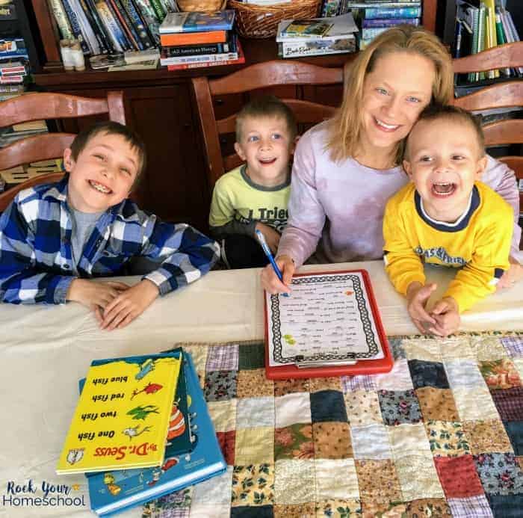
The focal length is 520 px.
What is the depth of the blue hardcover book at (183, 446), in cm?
70.4
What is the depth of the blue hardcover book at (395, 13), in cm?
192.9
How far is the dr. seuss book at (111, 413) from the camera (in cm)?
77.9
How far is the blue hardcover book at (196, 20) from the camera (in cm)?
197.0
